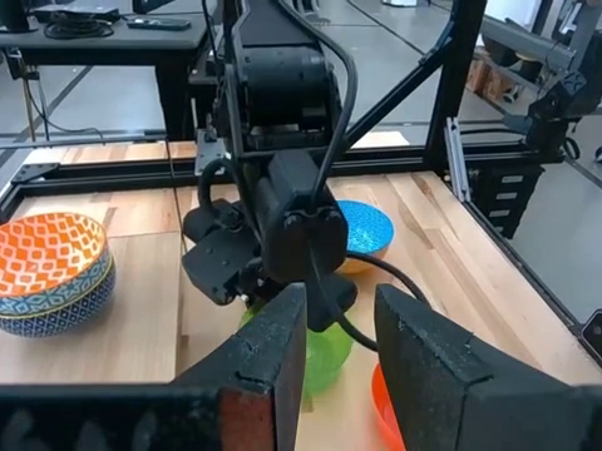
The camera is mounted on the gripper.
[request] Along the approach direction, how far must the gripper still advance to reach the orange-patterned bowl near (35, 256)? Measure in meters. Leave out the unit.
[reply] 0.265
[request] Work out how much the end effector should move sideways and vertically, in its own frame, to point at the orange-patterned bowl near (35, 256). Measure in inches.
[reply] 10.8 to the left and 4.1 down
